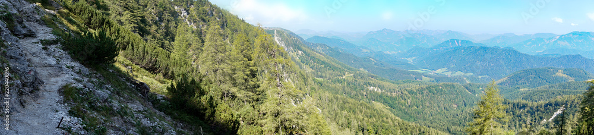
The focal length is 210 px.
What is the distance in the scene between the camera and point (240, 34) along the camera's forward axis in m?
36.8

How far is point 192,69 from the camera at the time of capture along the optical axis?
32844mm

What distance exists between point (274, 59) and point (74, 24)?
21.8 metres

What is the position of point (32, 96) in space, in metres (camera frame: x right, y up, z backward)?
(-11.74, -1.27, -9.48)

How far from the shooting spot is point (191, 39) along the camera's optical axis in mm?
51875

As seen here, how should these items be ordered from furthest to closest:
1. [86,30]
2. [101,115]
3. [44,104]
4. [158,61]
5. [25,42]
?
[158,61] → [86,30] → [25,42] → [101,115] → [44,104]

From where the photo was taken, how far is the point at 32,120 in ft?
26.9

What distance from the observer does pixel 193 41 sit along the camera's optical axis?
46.9 m

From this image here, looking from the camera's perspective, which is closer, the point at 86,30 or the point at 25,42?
the point at 25,42

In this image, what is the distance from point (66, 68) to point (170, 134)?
716 cm

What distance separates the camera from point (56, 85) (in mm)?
11008

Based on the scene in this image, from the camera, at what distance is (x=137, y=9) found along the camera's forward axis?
4894 cm

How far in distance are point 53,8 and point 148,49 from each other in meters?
9.76

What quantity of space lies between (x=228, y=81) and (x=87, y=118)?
20.1 meters

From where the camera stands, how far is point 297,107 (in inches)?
828

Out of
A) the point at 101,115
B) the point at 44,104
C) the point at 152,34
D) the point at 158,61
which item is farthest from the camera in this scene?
the point at 152,34

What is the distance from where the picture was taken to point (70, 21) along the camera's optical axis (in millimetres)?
23188

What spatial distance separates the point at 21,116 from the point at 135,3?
54767mm

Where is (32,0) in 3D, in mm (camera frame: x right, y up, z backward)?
(-27053, 6862, -21797)

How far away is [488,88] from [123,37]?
4497 cm

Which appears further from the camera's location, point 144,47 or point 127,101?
point 144,47

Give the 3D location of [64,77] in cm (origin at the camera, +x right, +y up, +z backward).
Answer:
(-1308, -53, -1199)

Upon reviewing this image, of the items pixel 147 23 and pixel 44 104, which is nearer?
pixel 44 104
